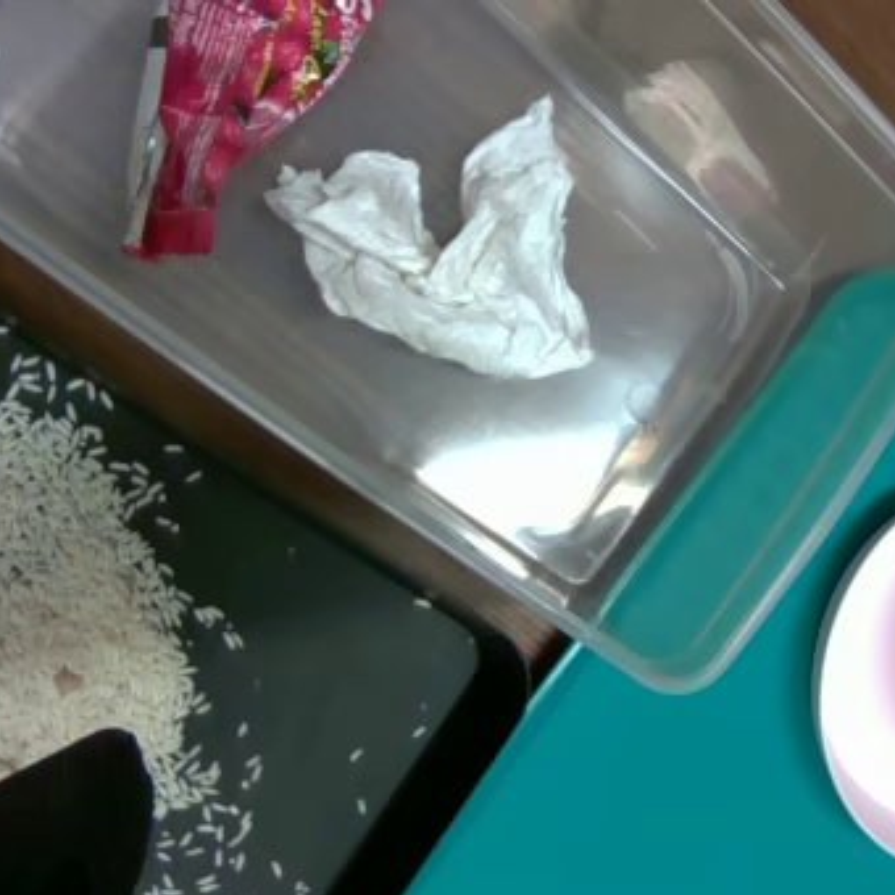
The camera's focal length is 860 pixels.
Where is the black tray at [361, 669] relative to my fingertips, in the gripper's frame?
Left: 7.7 cm; down: 13.9 cm; forward: 19.1 cm.
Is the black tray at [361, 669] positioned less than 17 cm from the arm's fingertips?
Nope.
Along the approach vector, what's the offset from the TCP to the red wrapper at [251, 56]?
23.8 cm.
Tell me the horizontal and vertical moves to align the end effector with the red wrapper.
Left: 10.1 cm; up: 7.3 cm.
